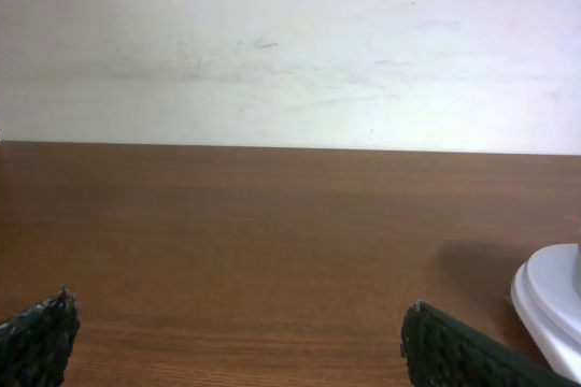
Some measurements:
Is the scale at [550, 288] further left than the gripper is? No.
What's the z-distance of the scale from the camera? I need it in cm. The camera's distance to the scale comes out to 27.3 centimeters.
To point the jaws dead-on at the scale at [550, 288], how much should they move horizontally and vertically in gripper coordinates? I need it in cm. Move 24.1 centimeters to the right and 11.5 centimeters down.
